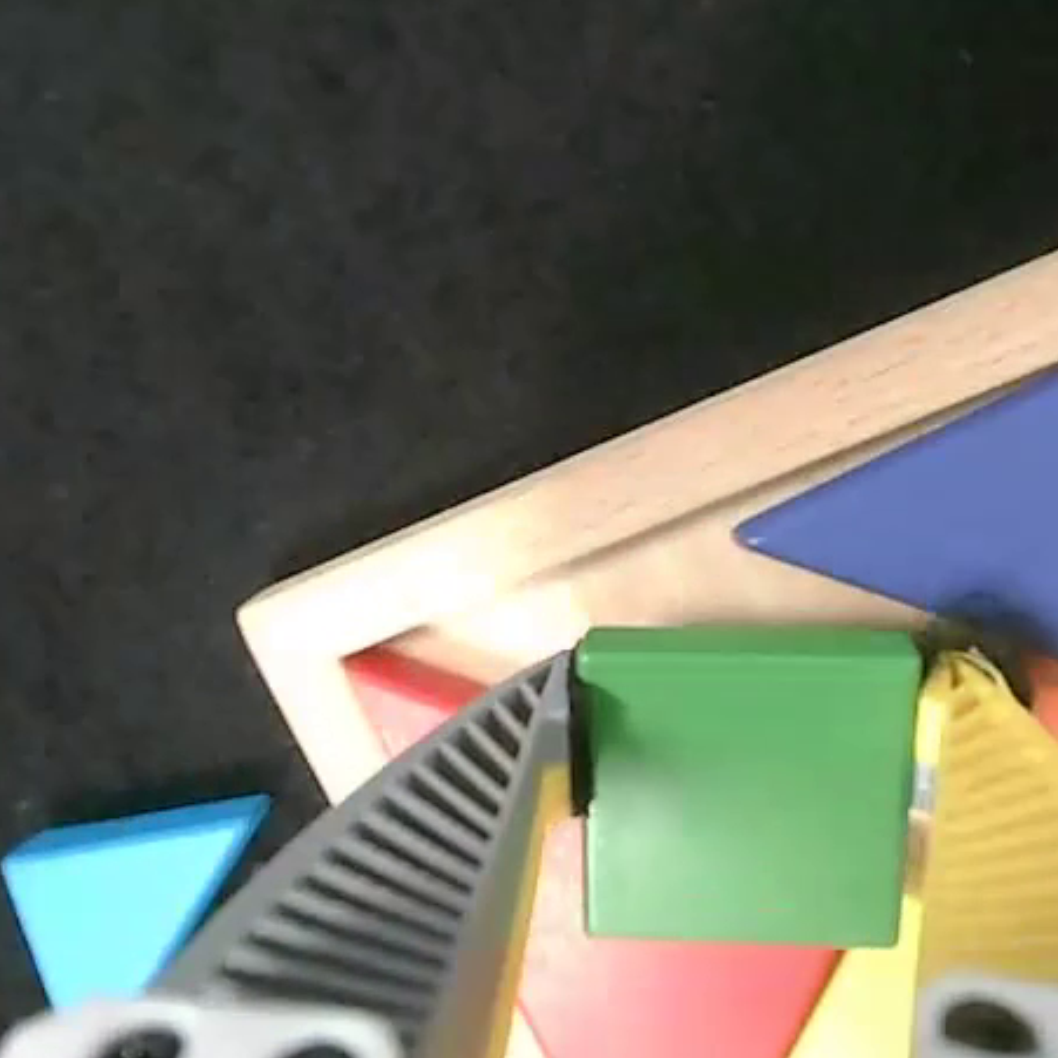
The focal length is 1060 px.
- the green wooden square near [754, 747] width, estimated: 3.4 cm
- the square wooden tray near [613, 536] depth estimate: 12.3 cm
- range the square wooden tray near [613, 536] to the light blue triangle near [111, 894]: 7.8 cm
